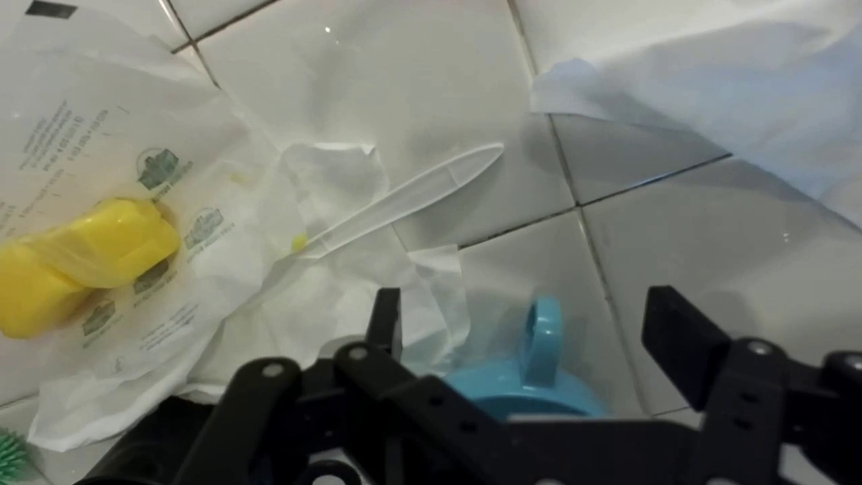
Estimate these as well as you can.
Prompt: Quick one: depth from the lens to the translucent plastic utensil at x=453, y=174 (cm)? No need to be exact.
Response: 19

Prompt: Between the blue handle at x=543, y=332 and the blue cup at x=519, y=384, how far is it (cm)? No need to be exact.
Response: 2

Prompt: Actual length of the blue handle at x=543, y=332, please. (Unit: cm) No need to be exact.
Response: 3

